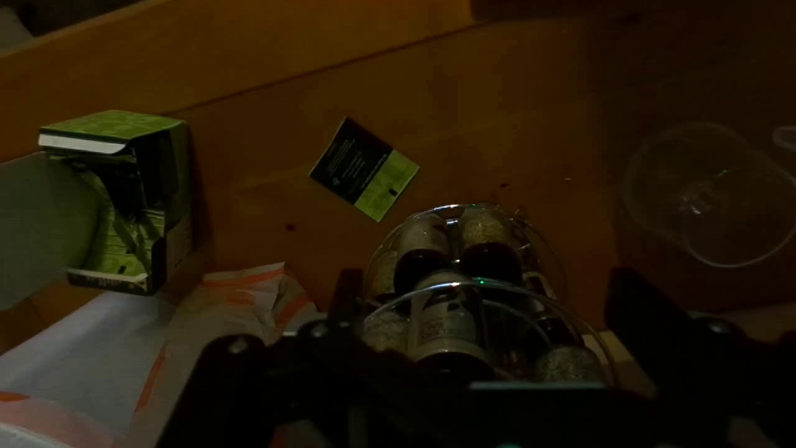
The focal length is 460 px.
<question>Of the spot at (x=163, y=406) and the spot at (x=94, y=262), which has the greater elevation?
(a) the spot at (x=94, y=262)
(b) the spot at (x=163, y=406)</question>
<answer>b</answer>
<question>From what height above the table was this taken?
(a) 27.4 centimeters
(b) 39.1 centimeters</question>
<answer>b</answer>
